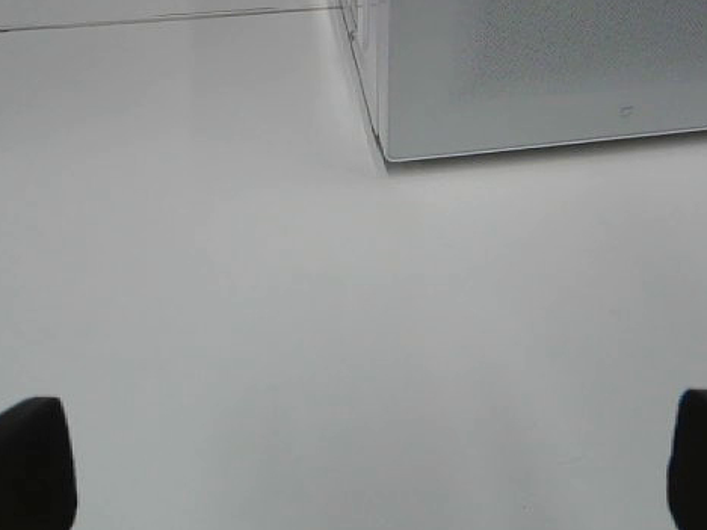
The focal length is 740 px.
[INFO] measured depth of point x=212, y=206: 20.2 in
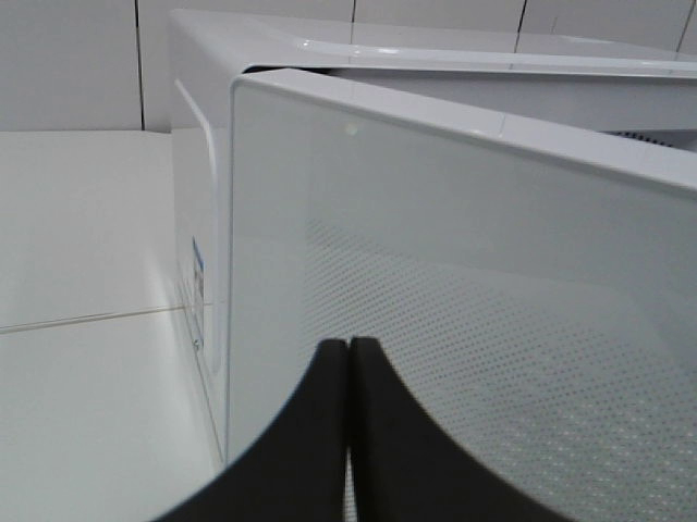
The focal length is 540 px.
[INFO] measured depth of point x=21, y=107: 31.7 in
